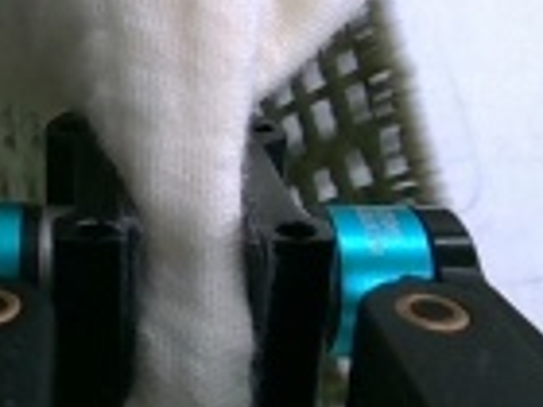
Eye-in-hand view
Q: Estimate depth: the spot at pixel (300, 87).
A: Its depth is about 8.4 in.
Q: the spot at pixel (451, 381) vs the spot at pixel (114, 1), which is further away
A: The farther one is the spot at pixel (114, 1).
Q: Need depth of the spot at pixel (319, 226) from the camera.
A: Roughly 3.4 in.
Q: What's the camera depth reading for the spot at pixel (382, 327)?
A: Roughly 2.9 in.
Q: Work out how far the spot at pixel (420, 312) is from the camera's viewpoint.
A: 3.1 in from the camera.
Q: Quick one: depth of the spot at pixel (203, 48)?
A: Around 3.6 in.
